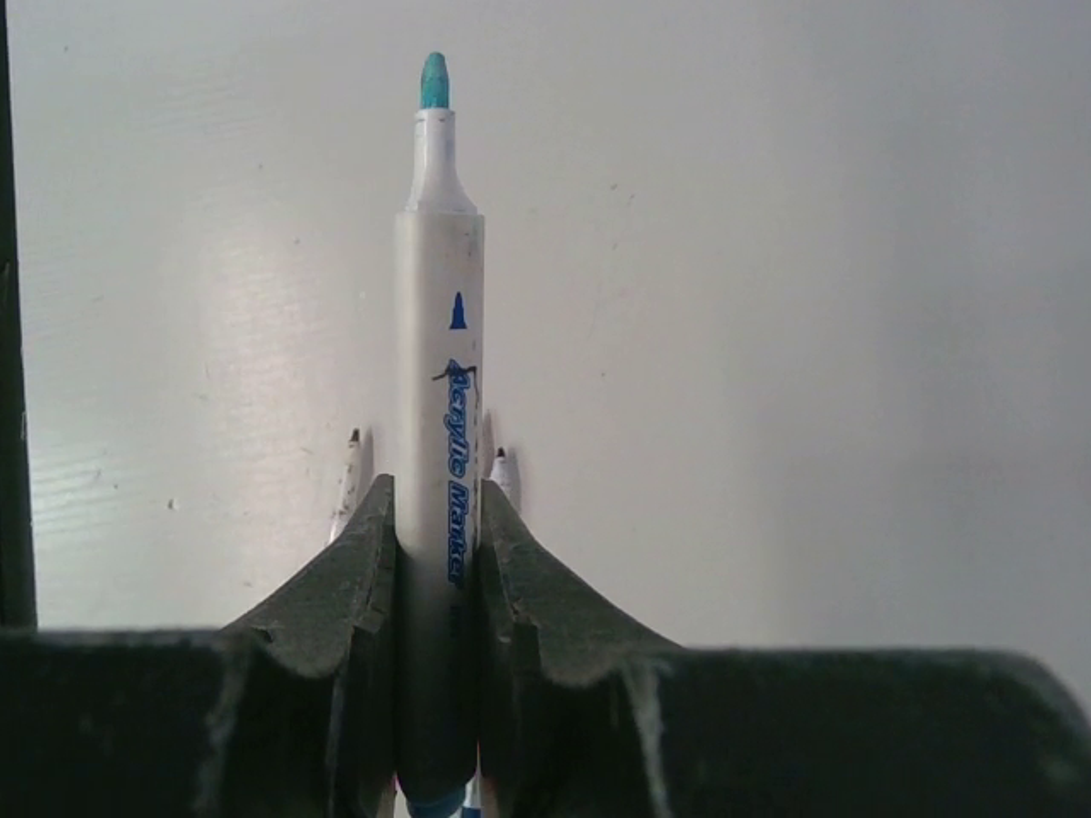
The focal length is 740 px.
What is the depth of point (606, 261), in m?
0.27
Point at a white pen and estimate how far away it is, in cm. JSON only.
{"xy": [440, 222], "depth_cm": 9.5}
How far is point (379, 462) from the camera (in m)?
0.28
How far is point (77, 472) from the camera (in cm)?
31.2
